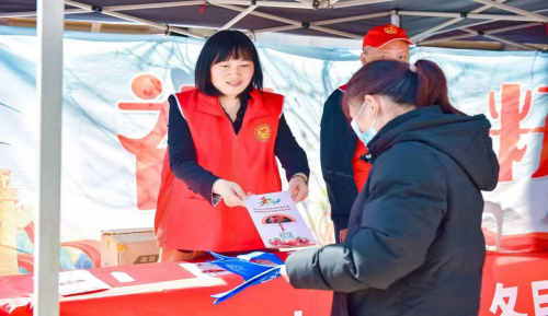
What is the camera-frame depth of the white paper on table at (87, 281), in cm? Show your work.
Edges: (59, 293), (110, 286)
Actual size across the view: about 16.0 cm
Apparent size = sqrt((110 - 59)^2 + (293 - 286)^2) = 51 px
Focal length: about 550 px
Depth = focal length * actual size / apparent size = 550 * 16.0 / 51 = 172.5 cm
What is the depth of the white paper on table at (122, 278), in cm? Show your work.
Edges: (110, 273), (134, 280)
Actual size across the view: about 8.4 cm
Apparent size = sqrt((134 - 110)^2 + (280 - 273)^2) = 25 px
Depth = focal length * actual size / apparent size = 550 * 8.4 / 25 = 184.8 cm
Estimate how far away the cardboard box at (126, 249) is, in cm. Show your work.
Edges: (100, 252), (159, 248)
Actual size across the view: about 35.2 cm
Apparent size = sqrt((159 - 100)^2 + (252 - 248)^2) = 59 px
Depth = focal length * actual size / apparent size = 550 * 35.2 / 59 = 328.1 cm
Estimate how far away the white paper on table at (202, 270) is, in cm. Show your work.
Edges: (179, 264), (231, 273)
Actual size across the view: about 18.6 cm
Apparent size = sqrt((231 - 179)^2 + (273 - 264)^2) = 53 px
Depth = focal length * actual size / apparent size = 550 * 18.6 / 53 = 193.0 cm
